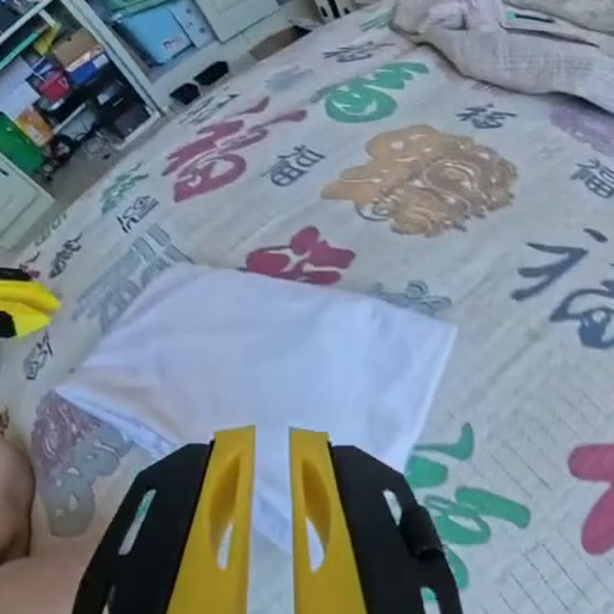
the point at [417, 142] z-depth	44.7 cm
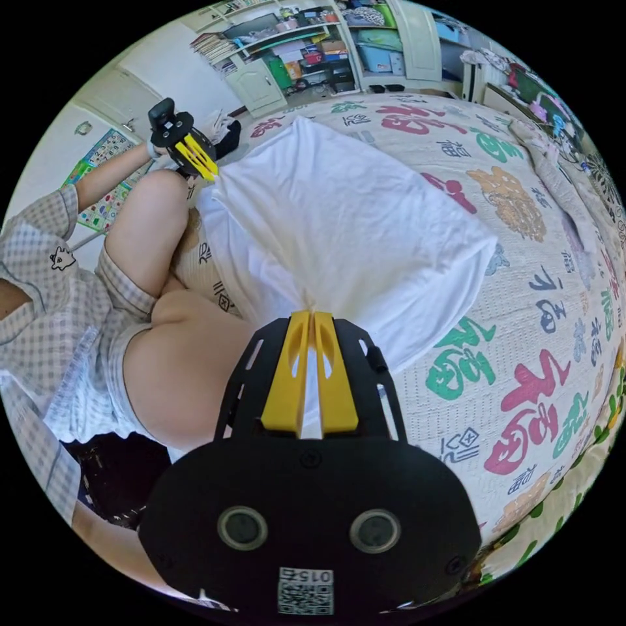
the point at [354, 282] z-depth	22.7 cm
